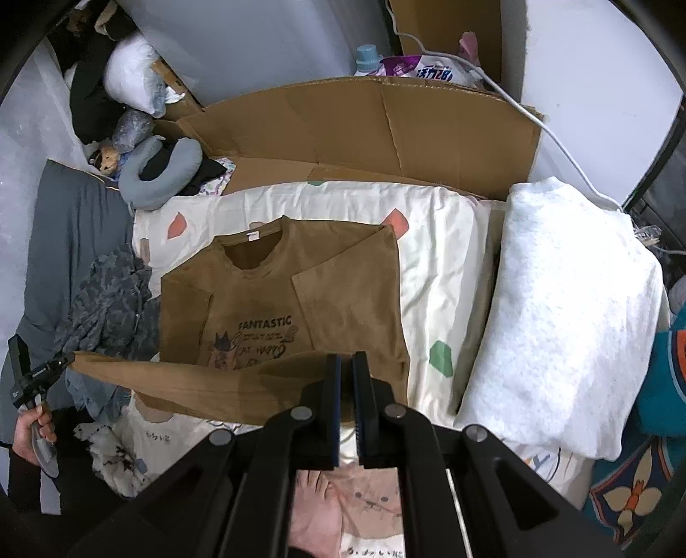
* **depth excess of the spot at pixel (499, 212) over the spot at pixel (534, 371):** 15.0 centimetres
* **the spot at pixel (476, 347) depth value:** 34.2 centimetres
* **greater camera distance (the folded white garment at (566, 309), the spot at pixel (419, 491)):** the folded white garment at (566, 309)
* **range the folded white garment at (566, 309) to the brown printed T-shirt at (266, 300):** 47.5 centimetres
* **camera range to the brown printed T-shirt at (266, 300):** 47.0 centimetres
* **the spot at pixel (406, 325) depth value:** 38.5 centimetres
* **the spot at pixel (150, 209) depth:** 58.7 centimetres
